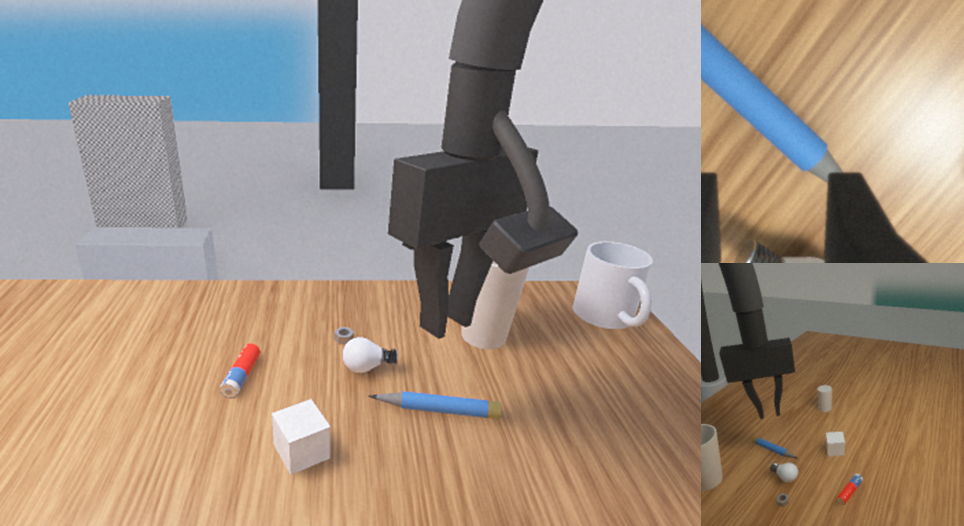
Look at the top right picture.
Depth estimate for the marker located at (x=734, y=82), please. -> approximately 6.8 inches
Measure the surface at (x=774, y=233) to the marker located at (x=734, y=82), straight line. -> approximately 3.2 inches
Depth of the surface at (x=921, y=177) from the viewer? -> approximately 8.6 inches
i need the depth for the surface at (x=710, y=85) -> approximately 6.8 inches
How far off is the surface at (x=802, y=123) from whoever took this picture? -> approximately 7.4 inches
